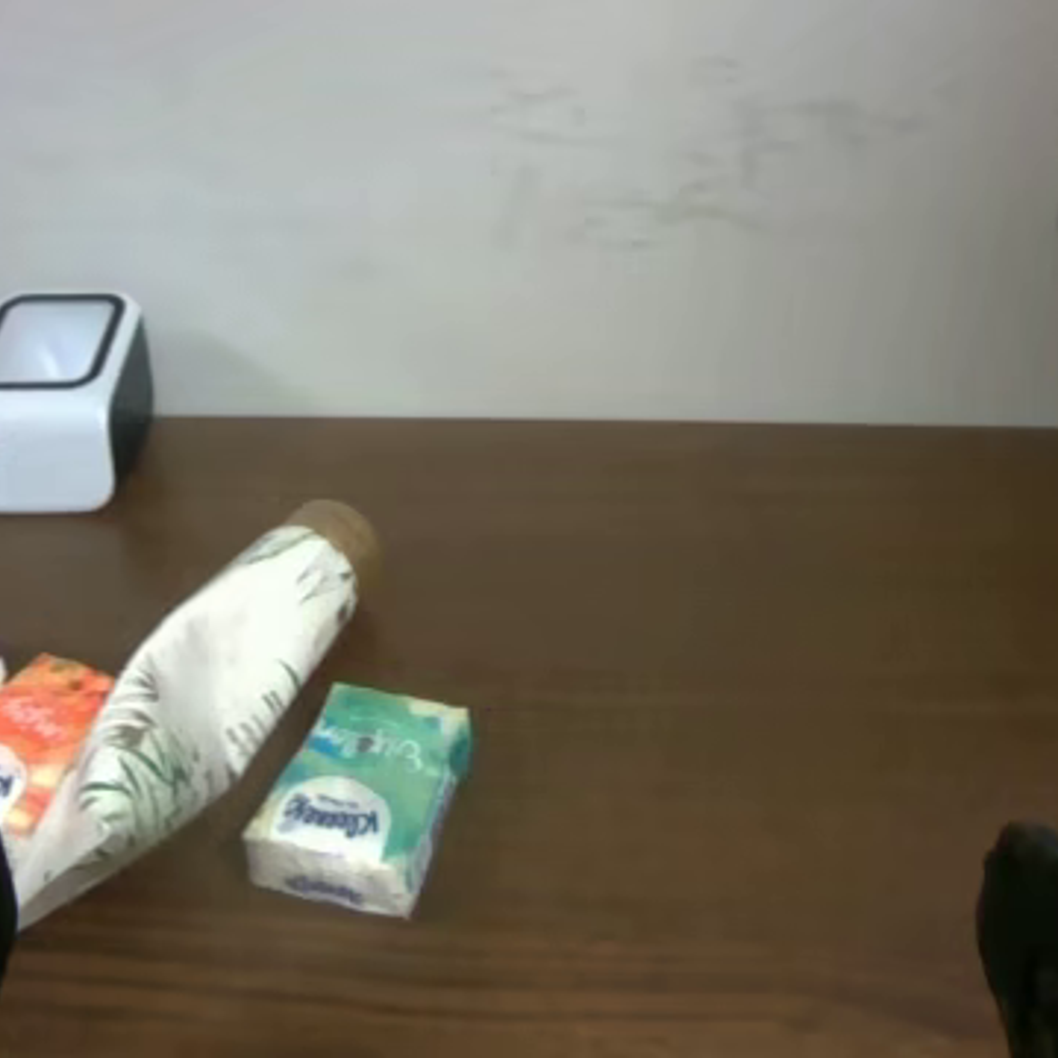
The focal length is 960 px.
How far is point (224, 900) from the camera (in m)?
0.297
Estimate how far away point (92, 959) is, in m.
0.279
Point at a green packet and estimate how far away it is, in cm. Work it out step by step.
Position in the image: (345, 827)
Edges: (318, 897), (396, 694)
Apparent span = sqrt((396 - 318)^2 + (897 - 694)^2) = 217 px
True span ≈ 7.1 cm
Depth = focal length * true span / apparent span = 960 * 7.1 / 217 = 31.4 cm
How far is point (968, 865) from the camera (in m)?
0.308
